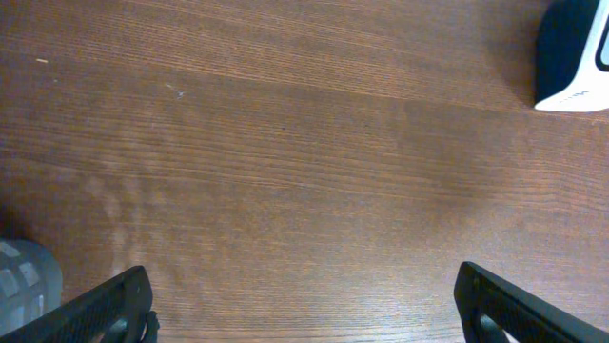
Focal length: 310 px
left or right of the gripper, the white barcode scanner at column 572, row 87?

right

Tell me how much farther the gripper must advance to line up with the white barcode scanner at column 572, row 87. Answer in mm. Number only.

233

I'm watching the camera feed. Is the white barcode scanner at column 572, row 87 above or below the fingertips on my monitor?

above

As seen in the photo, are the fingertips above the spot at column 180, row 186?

no

